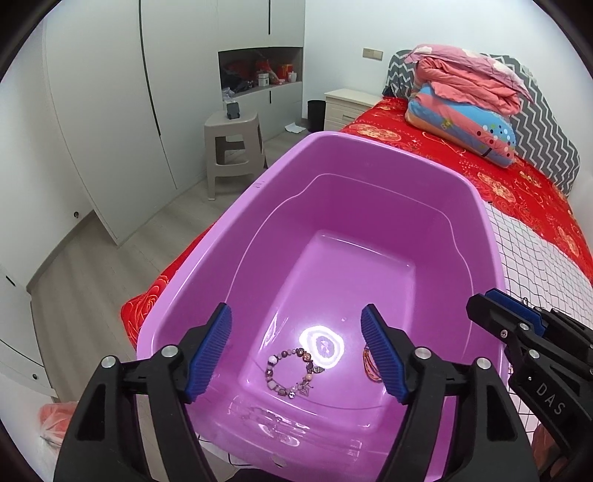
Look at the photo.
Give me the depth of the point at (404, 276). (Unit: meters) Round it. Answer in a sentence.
The depth is 0.36m.
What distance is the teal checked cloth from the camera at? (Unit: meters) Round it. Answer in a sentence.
The camera can't see the teal checked cloth from here.
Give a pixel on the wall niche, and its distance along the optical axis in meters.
(263, 71), 1.58m
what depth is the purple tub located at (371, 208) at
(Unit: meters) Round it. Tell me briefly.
Around 0.35m.
